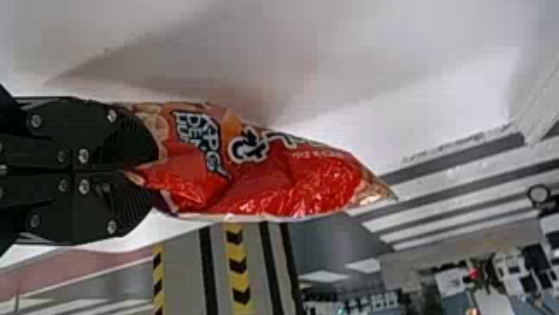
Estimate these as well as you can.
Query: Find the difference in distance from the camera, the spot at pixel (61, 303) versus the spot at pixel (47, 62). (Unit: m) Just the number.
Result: 5.26
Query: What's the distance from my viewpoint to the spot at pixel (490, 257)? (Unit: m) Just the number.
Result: 8.29
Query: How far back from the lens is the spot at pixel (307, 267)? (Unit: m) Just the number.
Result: 6.14
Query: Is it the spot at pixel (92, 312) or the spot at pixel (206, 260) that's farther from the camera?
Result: spot at pixel (92, 312)
